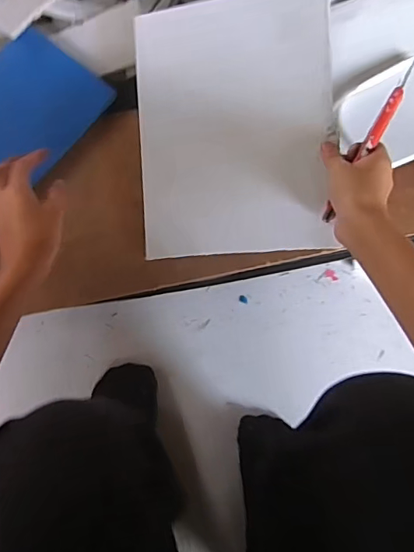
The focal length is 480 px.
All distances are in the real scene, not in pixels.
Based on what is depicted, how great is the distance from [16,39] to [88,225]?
0.258m

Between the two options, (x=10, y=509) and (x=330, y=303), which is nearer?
(x=10, y=509)

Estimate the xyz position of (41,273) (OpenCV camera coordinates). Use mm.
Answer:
(-141, -4, 384)

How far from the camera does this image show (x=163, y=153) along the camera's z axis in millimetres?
536

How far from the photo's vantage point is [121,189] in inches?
21.60

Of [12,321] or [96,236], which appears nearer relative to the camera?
[12,321]

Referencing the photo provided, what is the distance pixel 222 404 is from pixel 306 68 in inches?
15.79

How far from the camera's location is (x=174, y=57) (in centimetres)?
51.8

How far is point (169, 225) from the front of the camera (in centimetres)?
54.7

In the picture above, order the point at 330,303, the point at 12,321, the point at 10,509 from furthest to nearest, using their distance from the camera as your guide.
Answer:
the point at 330,303, the point at 10,509, the point at 12,321

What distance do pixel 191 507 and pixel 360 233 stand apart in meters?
0.383

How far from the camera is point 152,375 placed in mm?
614

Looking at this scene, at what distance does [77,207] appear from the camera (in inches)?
21.69

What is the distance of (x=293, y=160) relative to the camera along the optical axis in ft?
1.663

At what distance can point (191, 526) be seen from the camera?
590 millimetres

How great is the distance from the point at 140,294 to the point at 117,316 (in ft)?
0.259

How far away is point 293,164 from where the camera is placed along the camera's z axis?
0.507 metres

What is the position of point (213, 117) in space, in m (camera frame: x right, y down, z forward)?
(0.002, -0.179, 0.523)

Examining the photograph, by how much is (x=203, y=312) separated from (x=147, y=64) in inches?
12.34

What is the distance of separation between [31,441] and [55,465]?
0.110 feet

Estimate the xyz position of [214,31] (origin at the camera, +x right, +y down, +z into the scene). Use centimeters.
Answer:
(0.3, -26.9, 50.7)

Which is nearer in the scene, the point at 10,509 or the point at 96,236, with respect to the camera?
the point at 10,509

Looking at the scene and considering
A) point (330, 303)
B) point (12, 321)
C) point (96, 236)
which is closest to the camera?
point (12, 321)
